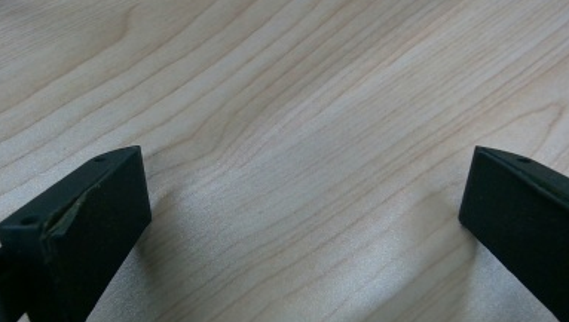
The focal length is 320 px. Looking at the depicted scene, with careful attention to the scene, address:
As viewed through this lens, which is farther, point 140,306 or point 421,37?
point 421,37

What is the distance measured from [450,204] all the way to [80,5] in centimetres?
18.5

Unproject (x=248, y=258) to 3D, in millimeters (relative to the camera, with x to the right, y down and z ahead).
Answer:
(-13, 34, 113)

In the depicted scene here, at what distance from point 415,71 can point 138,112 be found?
0.397ft

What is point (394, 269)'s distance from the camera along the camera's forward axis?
115 millimetres

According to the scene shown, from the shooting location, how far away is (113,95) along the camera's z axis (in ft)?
0.43

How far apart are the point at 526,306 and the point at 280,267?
0.08 meters

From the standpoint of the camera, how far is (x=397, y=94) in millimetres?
141

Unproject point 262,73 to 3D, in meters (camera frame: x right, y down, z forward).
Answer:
(-0.010, -0.038, 0.141)

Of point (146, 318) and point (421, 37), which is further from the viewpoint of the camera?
point (421, 37)

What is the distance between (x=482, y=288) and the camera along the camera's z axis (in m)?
0.11

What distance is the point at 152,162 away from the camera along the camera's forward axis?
0.12 m

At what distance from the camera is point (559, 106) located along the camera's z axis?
0.14 m

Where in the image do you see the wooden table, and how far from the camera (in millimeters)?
(297, 91), 139 millimeters

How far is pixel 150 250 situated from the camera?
4.23 inches

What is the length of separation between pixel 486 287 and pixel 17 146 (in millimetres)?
181

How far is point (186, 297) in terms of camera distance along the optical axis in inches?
4.25
